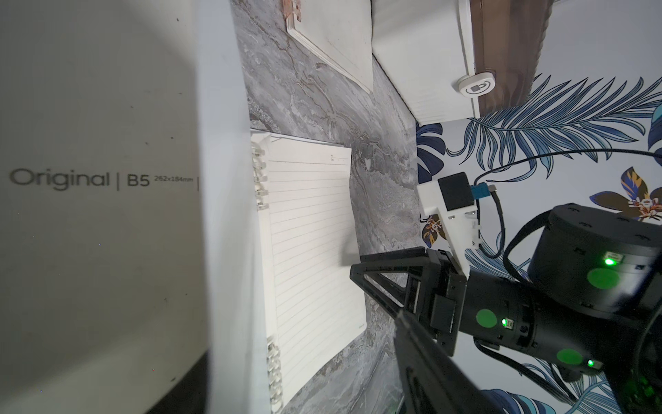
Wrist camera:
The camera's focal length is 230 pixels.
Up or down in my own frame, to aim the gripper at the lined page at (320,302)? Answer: down
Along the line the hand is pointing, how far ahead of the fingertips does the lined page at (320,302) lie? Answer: 10.3 cm
